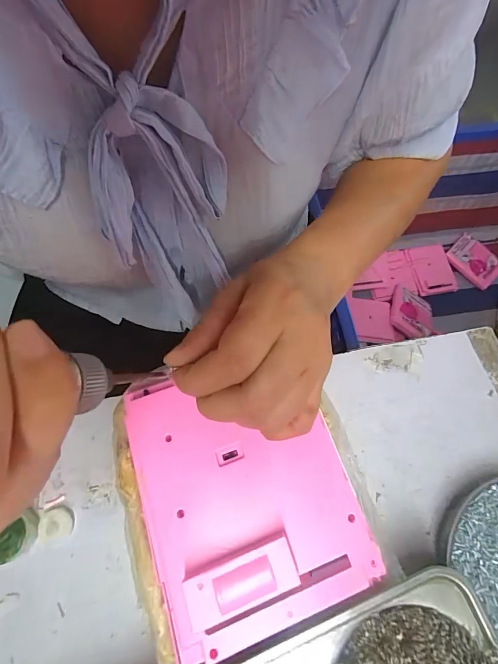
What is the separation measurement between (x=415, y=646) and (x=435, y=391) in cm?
17.4

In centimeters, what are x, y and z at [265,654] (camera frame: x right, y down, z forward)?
(1.0, 18.5, 21.9)

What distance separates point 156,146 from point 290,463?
8.13 inches

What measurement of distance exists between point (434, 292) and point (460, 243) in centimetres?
19.5

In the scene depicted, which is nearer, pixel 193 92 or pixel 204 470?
pixel 193 92

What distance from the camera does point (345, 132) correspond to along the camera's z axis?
0.855ft

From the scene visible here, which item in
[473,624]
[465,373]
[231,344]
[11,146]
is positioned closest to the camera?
[231,344]

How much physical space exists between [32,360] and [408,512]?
11.47 inches

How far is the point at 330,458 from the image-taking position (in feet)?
0.79

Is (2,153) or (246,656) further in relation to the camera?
(246,656)

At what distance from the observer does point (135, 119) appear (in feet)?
0.57

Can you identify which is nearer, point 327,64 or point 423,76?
point 327,64

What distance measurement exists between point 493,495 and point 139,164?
1.107 feet

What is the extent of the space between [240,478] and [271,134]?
0.22 meters

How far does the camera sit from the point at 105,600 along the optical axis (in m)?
0.26

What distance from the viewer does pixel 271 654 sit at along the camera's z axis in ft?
0.72

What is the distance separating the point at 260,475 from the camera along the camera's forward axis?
23.4 cm

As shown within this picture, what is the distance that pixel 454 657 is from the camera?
20.7 cm

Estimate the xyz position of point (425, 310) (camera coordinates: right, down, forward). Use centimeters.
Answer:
(50.2, -6.4, 98.5)

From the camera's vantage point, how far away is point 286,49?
181 millimetres

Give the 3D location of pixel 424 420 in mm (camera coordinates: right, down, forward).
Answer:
(150, 74, 302)

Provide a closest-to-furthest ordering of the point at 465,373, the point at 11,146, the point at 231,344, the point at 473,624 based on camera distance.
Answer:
the point at 231,344
the point at 11,146
the point at 473,624
the point at 465,373

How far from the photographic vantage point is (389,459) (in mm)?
292
